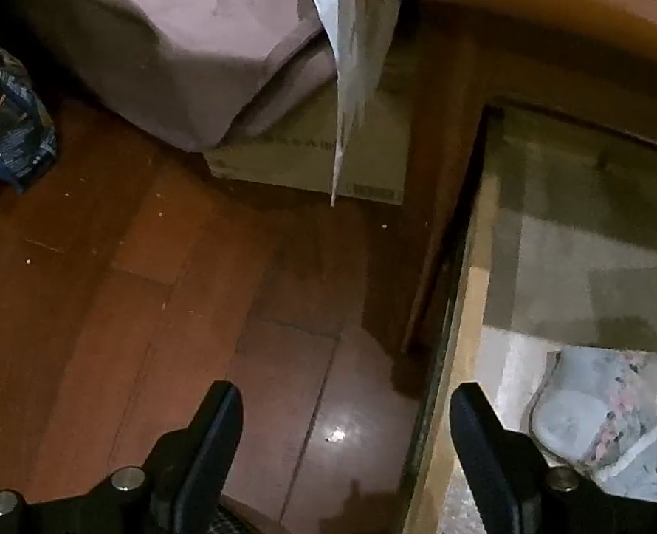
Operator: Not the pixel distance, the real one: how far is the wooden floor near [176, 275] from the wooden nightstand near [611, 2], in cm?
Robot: Just about 56.5 cm.
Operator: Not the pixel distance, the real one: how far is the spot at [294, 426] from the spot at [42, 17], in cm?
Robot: Just about 72.2 cm.
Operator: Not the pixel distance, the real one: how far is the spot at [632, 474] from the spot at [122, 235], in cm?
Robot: Just about 64.4 cm.
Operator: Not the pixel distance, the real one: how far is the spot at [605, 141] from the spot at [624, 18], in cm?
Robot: Just about 23.7 cm.
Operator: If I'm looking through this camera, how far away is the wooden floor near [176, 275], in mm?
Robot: Estimated at 571 mm.
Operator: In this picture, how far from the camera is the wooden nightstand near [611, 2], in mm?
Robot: The camera is 78 mm from the wooden nightstand near [611, 2].
